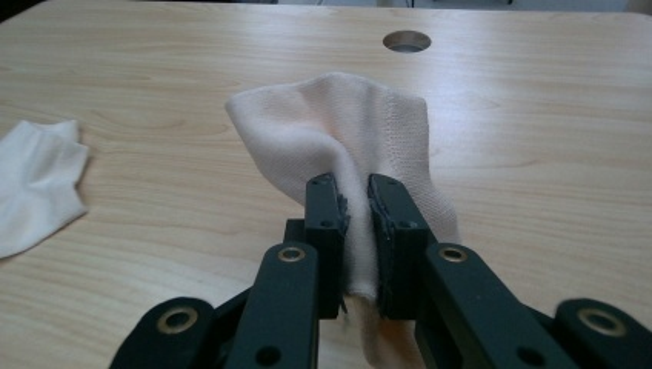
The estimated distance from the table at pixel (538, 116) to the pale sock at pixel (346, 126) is 215 millimetres.
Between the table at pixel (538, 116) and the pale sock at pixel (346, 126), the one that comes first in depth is the pale sock.
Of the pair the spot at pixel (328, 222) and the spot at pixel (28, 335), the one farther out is the spot at pixel (28, 335).
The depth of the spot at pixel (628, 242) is 185 millimetres.
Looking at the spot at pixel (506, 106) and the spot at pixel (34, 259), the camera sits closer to the spot at pixel (34, 259).
